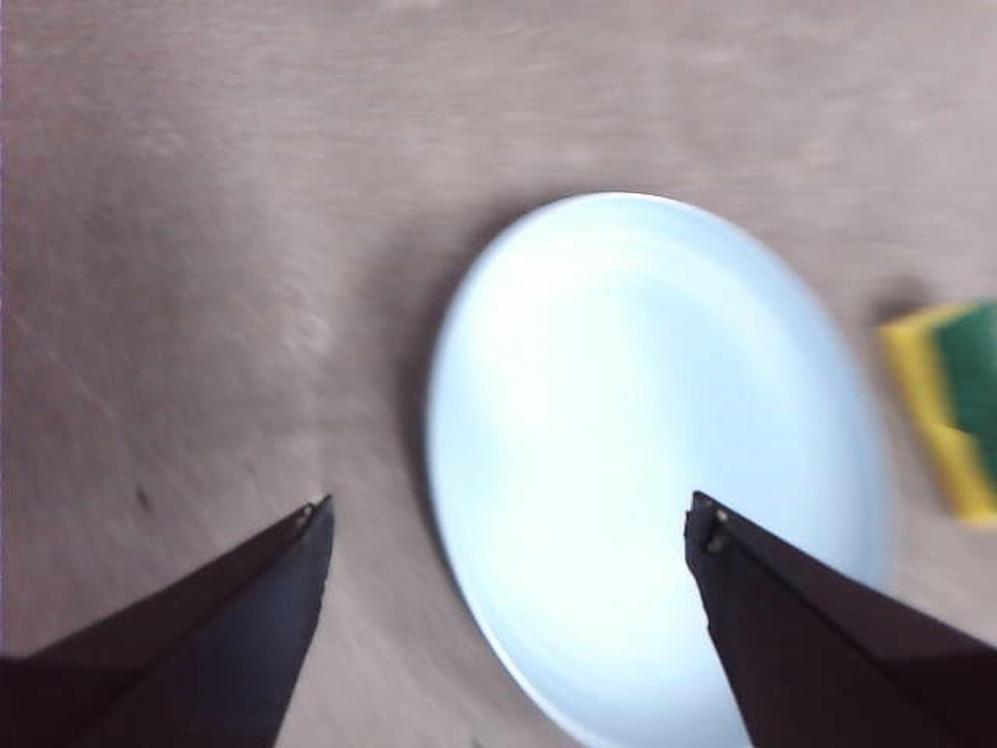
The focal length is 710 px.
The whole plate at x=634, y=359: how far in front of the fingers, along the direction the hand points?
15.3 centimeters forward.

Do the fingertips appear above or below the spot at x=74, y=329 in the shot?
In the shot, the fingertips are below the spot at x=74, y=329.

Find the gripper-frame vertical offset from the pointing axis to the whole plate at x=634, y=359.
Go 2.2 centimeters down.

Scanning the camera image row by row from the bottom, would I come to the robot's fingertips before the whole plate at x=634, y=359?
Yes.

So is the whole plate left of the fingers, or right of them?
It's right for the whole plate.

